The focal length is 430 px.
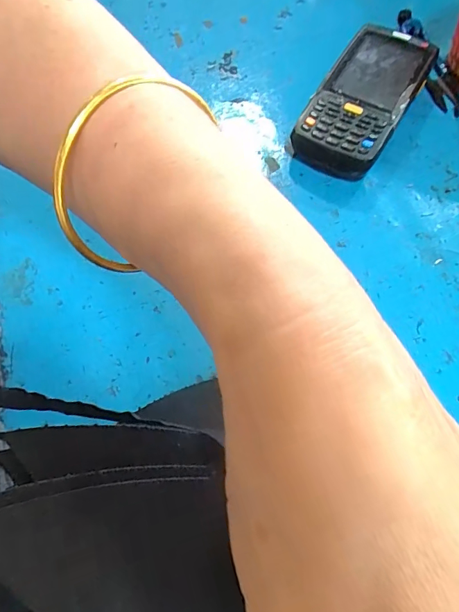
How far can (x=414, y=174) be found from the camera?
0.34 meters

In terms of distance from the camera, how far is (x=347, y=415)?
80 millimetres

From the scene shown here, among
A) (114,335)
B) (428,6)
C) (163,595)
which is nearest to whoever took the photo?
(163,595)

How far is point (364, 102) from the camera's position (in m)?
0.33

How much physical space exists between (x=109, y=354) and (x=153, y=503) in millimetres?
147

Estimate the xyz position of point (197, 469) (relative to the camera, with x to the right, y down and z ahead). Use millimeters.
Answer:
(-11, 56, 147)

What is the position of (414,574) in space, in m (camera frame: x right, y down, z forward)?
(0.034, 0.050, 0.080)

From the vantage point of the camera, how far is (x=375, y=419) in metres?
0.08

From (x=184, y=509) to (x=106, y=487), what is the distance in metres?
0.03

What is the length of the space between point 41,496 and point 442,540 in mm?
118

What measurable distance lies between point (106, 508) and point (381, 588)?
91mm

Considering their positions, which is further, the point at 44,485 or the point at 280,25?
the point at 280,25

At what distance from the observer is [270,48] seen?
15.70 inches

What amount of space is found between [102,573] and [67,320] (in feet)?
0.59

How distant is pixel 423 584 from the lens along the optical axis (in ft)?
0.26

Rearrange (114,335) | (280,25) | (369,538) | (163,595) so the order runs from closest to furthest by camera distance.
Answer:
(369,538), (163,595), (114,335), (280,25)

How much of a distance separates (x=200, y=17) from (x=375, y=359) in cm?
44.8

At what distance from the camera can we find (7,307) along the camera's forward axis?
28.6 centimetres

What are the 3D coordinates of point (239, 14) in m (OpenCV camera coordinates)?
(0.010, -0.284, 0.421)

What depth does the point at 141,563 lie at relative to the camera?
13.4 centimetres

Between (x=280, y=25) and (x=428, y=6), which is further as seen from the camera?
(x=428, y=6)

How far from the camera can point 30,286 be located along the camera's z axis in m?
0.29

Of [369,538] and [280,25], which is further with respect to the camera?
[280,25]
